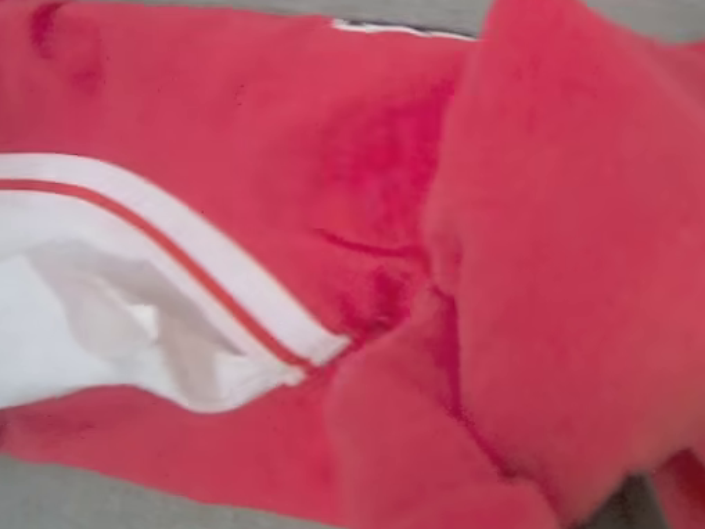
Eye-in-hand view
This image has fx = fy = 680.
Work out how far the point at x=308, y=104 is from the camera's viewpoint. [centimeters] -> ~17.9 cm
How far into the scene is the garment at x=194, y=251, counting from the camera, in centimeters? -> ~19.2 cm
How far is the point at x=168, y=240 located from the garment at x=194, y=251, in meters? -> ~0.008 m
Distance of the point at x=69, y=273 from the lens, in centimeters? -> ~20.0 cm
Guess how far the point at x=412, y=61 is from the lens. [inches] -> ~6.6 in
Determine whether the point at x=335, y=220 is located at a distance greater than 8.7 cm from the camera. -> yep
